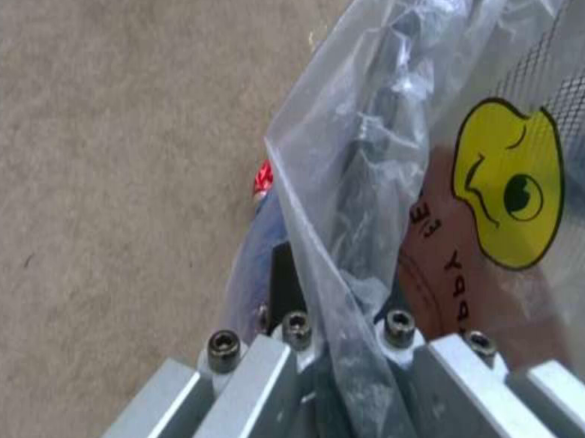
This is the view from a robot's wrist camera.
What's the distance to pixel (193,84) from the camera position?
Estimated at 525 mm.
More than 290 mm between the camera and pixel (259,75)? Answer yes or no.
Yes
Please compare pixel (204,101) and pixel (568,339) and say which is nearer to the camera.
I'd say pixel (568,339).
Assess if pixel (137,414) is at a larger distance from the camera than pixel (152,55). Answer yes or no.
No
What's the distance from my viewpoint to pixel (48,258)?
It's 399 mm away.
